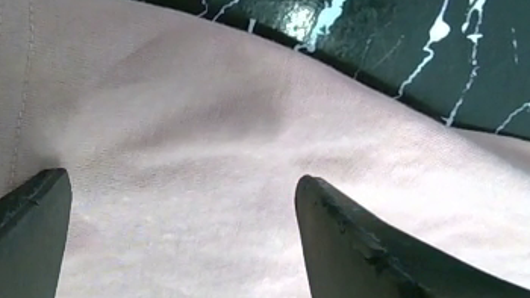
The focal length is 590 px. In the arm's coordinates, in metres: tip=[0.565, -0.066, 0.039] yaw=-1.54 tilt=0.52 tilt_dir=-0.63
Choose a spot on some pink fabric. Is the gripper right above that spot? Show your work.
Pink fabric: at (185, 123)
Where the gripper would land: (162, 153)
Error right in the picture ≈ 0.006 m
Error up in the picture ≈ 0.010 m
Picture right, in the arm's axes = (cos(yaw), sin(yaw)) = (cos(-1.54), sin(-1.54)) = (0.031, -1.000)
Picture up, in the arm's axes = (-sin(yaw), cos(yaw)) = (1.000, 0.031)
Move = error right × picture right + error up × picture up = 0.006 × (0.031, -1.000) + 0.010 × (1.000, 0.031) = (0.010, -0.006) m
New position = tip + move = (0.565, -0.066) + (0.010, -0.006) = (0.575, -0.072) m
Distance to move = √(0.010² + (-0.006)²) = 0.012 m
Lined up (within 0.02 m)? 0.012 < 0.02, so yes
